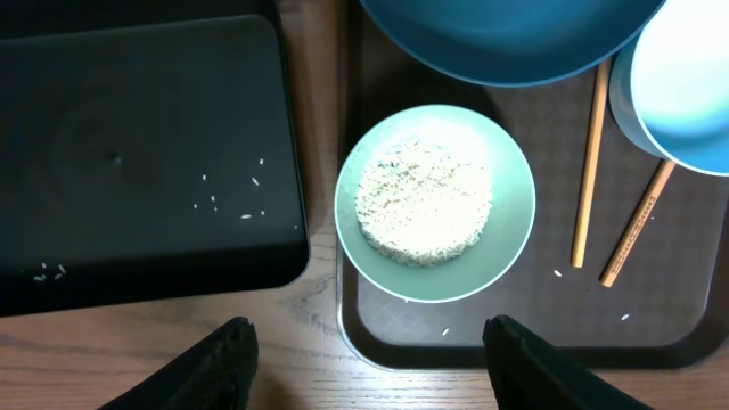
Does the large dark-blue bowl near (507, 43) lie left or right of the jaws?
Right.
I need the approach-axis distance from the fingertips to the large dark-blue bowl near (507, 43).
19.7 centimeters.
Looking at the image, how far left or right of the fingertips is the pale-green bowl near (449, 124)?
5.2 centimeters right.
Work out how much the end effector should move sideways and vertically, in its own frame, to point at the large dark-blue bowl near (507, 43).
9.4 centimeters right / 6.1 centimeters up.
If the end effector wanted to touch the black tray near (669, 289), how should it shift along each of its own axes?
23.2 centimeters right / 10.9 centimeters down / 15.4 centimeters forward.
